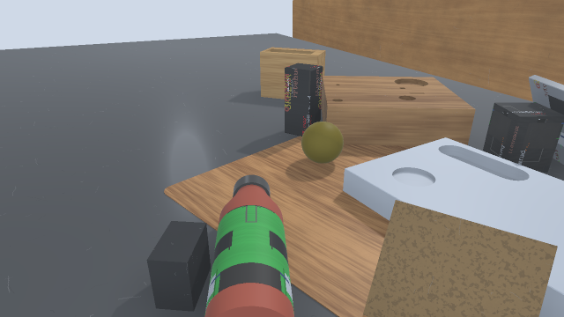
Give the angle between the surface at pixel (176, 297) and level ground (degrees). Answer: roughly 90 degrees
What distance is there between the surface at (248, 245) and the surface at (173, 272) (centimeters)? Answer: roughly 4.7 cm
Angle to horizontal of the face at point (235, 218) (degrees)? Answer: roughly 23 degrees
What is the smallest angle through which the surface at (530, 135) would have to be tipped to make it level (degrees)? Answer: roughly 90 degrees
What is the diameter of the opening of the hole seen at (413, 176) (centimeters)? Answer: roughly 3.7 cm
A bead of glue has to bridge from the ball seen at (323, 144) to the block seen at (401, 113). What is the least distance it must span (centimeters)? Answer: roughly 2.8 cm
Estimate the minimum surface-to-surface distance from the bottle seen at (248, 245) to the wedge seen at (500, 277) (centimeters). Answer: roughly 4.7 cm
